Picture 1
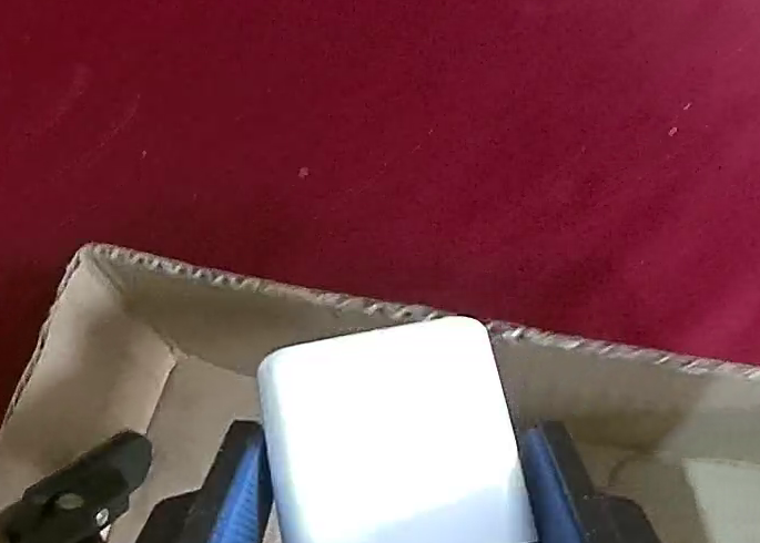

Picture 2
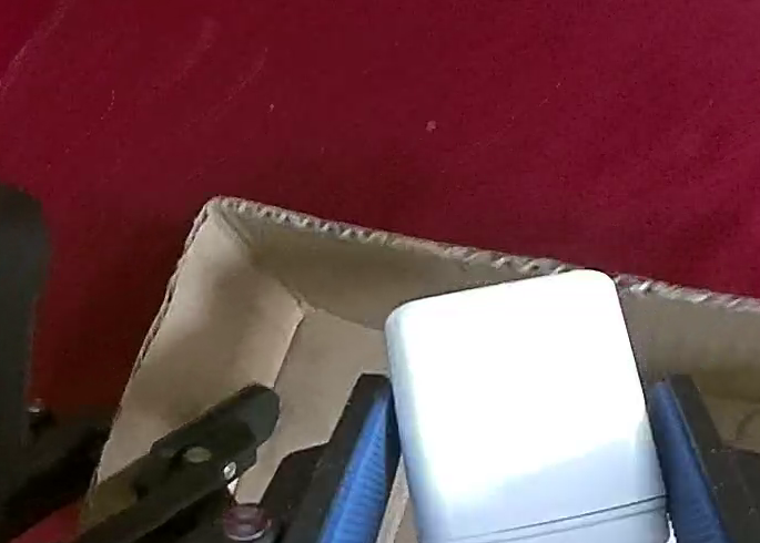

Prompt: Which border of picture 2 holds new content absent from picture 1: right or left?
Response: Left.

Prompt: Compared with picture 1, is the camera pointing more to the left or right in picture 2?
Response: Left.

